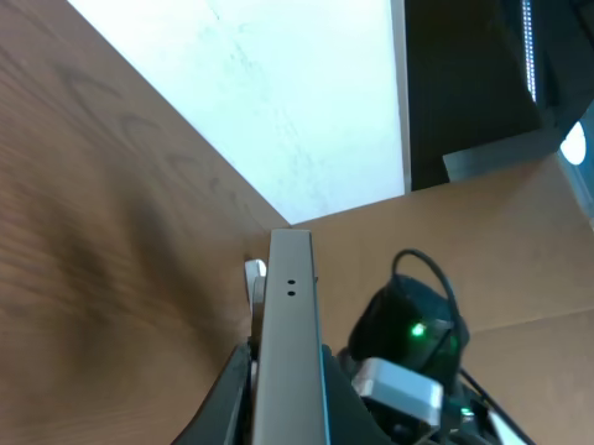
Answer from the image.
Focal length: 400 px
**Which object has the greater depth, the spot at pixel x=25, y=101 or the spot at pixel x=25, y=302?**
The spot at pixel x=25, y=101

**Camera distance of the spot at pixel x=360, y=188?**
1074 millimeters

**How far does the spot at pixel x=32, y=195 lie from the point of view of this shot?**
335 millimeters

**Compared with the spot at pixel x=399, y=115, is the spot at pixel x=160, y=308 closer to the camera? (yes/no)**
Yes

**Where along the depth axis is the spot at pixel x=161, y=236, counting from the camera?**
517 millimeters

